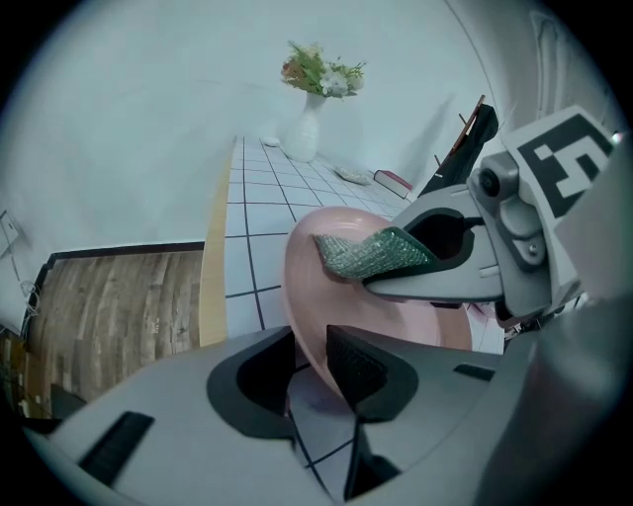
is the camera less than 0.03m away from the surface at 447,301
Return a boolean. false
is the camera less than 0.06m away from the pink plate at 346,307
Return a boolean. false
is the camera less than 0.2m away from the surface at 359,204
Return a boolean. false
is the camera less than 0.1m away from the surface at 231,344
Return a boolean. true
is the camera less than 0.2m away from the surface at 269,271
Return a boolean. true
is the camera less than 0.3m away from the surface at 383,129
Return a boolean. false
